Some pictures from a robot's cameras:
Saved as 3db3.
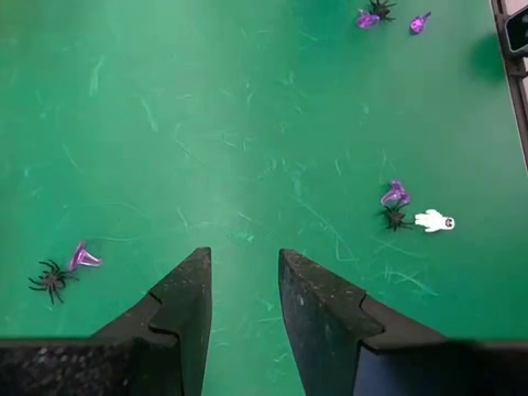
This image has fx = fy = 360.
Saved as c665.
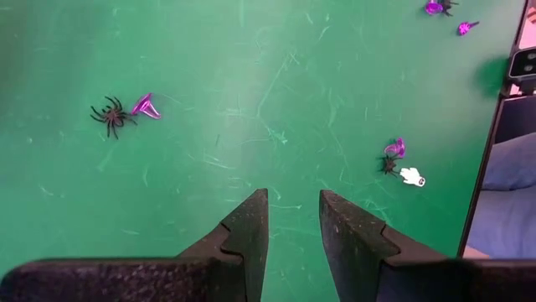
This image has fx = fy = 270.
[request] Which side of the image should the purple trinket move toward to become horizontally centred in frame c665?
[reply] Left
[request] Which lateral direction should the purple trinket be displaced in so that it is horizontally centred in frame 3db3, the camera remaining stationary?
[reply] Right
